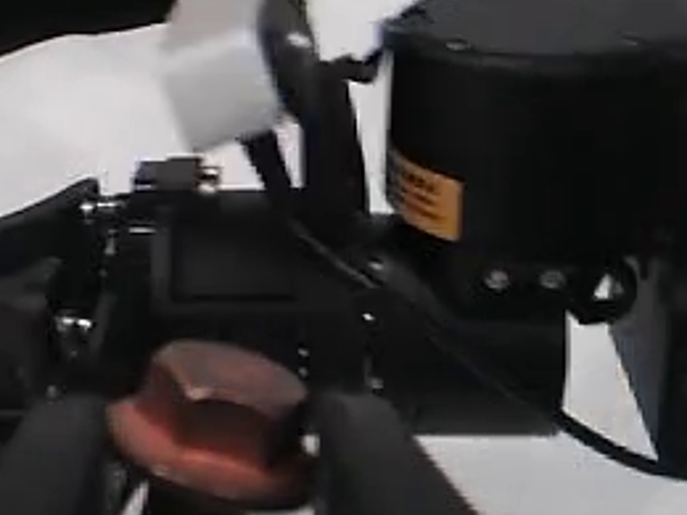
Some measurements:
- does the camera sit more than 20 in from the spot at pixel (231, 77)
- No.
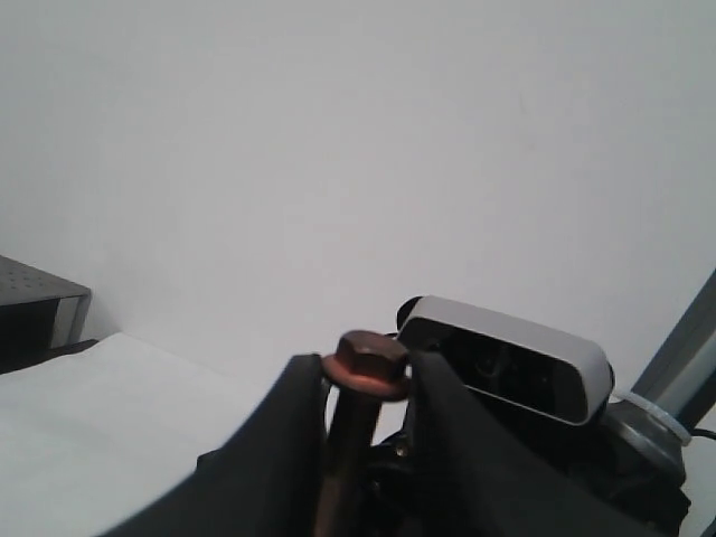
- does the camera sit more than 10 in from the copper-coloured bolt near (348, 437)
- No.
